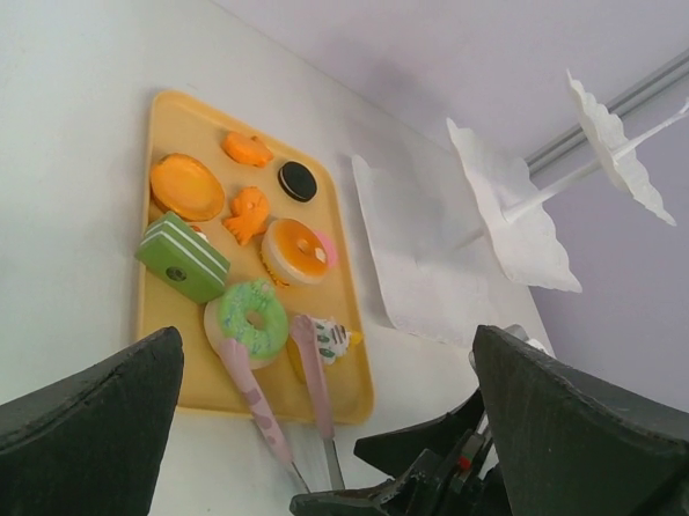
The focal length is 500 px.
If your eyes travel down the frame, which of the green donut or the black round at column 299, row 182 is the final one they meet?
[A] the black round
[B] the green donut
[B]
If the photo were flipped upside down, which of the green donut or the black round would end up nearer the top edge?
[A] the black round
[B] the green donut
[B]
If a tool sits on the right side of the green donut in the camera's view and pushes it sideways, will the green donut move away from the gripper?
[A] yes
[B] no
[A]
